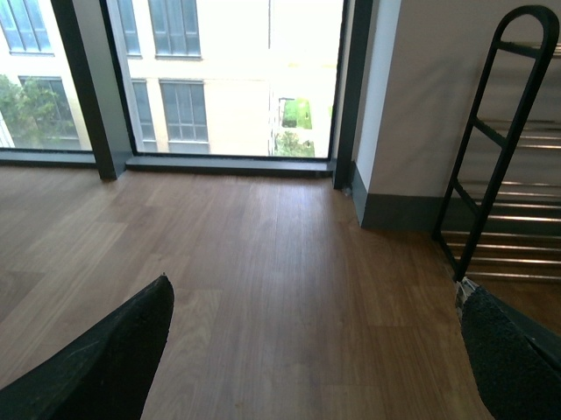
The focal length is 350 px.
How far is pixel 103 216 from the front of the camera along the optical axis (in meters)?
1.05

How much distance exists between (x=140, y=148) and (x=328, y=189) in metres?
0.79

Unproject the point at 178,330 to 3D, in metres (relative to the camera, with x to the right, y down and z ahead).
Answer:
(-0.205, 0.233, 0.700)

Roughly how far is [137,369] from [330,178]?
128.2 centimetres

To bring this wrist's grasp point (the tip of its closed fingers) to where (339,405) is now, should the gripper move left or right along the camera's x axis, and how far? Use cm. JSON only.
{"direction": "right", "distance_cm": 8.9}

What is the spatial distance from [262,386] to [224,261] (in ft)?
1.15

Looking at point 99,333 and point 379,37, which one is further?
point 379,37

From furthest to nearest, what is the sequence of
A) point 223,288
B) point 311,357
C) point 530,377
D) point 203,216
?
point 203,216, point 223,288, point 311,357, point 530,377

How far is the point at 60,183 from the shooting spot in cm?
124.9

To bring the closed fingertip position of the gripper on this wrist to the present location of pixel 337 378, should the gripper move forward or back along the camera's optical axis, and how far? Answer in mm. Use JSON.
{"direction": "forward", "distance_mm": 515}

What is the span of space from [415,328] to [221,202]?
0.69 meters

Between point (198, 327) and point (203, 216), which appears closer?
point (198, 327)

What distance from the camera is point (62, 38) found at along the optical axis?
1.05 metres

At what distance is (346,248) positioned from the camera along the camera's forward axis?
0.93 meters

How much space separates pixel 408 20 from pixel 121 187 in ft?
3.34

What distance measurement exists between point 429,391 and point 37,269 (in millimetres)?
910

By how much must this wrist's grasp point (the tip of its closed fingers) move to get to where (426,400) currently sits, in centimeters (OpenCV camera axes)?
(23.6, 29.1, 48.0)

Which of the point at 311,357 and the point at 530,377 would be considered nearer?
the point at 530,377

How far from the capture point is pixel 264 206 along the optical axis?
1123 mm

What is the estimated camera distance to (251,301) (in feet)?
2.52

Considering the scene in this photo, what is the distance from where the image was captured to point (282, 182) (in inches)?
50.83

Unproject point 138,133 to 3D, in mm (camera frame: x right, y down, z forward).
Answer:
(-570, -327, 1402)

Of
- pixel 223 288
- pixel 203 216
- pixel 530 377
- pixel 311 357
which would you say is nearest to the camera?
pixel 530 377

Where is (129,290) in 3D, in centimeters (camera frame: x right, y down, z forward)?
(-34.7, 17.4, 79.9)

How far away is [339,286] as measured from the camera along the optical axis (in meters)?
0.81

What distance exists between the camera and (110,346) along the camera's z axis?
0.07 metres

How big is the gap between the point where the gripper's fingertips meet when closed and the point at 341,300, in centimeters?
70.0
